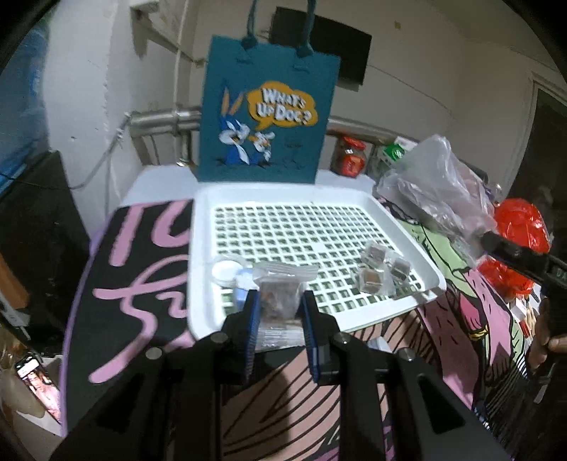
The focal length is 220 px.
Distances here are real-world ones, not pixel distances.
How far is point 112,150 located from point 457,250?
72.4 centimetres

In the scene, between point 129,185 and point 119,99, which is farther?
point 129,185

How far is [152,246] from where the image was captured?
0.251m

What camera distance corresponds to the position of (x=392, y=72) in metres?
1.269

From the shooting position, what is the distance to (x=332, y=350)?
2.96 inches

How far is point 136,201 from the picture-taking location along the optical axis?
12.78 inches

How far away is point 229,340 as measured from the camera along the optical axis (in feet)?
0.254

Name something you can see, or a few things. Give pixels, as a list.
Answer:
- lit phone (37, 385)

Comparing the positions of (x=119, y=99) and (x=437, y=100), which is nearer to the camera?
(x=119, y=99)

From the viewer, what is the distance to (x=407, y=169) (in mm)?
442

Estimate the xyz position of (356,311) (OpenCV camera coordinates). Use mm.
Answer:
(70, 67, 186)

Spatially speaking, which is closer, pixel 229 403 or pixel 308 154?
pixel 229 403

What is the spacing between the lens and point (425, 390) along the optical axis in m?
0.047

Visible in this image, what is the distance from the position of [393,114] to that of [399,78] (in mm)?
364

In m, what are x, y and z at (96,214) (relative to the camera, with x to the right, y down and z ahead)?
(-0.395, -0.053, 0.340)

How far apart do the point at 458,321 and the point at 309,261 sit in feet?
0.819

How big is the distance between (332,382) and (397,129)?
7.273 ft

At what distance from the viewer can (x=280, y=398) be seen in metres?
0.149
